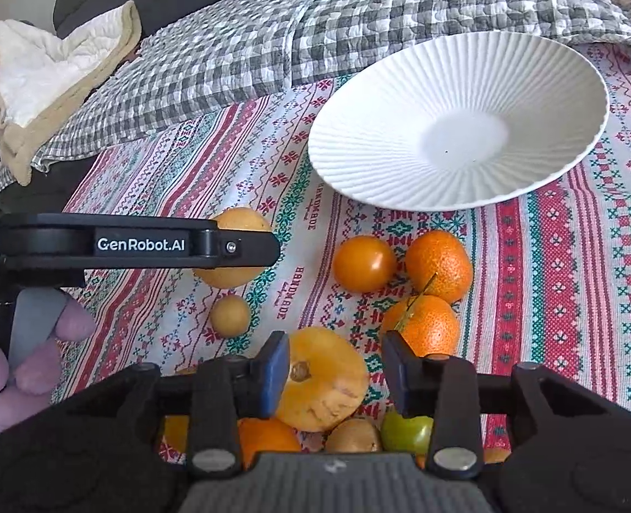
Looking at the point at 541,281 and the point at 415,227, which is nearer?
the point at 541,281

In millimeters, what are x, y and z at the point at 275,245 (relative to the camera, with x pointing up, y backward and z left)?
(5, -192, 19)

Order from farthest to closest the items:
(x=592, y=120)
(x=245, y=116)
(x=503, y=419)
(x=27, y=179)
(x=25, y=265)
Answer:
(x=27, y=179) → (x=245, y=116) → (x=592, y=120) → (x=503, y=419) → (x=25, y=265)

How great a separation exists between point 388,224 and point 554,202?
0.345 ft

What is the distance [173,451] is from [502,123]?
1.025 feet

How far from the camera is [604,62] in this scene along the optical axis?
0.26 m

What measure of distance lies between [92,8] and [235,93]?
1.12 m

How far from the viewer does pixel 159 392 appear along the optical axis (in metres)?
0.09

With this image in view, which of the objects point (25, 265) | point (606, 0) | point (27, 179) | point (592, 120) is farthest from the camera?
point (27, 179)

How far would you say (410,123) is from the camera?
303 millimetres

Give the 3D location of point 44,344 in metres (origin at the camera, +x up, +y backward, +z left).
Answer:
(-0.038, -0.144, 0.115)

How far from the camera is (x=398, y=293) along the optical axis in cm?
23.0

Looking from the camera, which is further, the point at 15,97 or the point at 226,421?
the point at 15,97

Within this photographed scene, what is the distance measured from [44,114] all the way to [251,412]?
45.34 inches

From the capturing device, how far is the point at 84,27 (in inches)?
41.54

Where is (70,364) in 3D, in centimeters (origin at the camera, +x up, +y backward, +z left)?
(-9.9, -31.4, 22.2)

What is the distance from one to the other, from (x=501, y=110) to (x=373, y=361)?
8.07 inches

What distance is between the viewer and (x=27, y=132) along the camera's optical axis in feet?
2.84

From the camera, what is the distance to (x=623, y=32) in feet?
0.75

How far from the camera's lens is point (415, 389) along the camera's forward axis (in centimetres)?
9.5

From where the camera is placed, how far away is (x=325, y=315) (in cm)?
24.0

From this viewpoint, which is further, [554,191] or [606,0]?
[606,0]

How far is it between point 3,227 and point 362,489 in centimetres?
13.7
